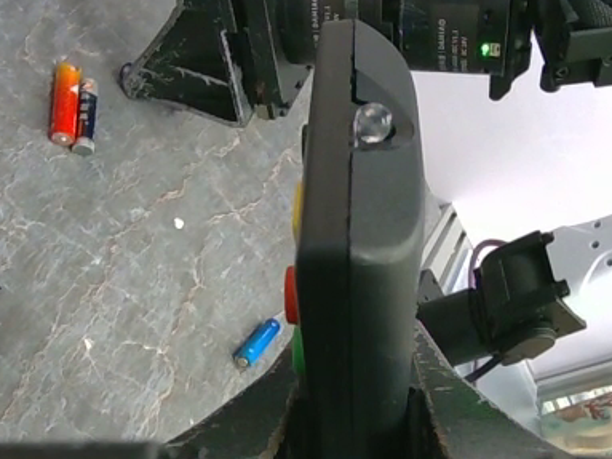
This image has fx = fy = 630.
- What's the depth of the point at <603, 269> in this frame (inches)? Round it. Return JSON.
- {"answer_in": 17}
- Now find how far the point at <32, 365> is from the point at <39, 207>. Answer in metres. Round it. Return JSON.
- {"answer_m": 0.07}
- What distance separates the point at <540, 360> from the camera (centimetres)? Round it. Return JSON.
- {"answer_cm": 85}
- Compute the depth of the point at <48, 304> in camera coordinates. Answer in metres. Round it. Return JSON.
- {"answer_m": 0.27}
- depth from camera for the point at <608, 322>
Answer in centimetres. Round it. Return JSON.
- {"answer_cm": 80}
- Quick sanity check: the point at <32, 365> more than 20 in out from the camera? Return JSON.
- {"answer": false}
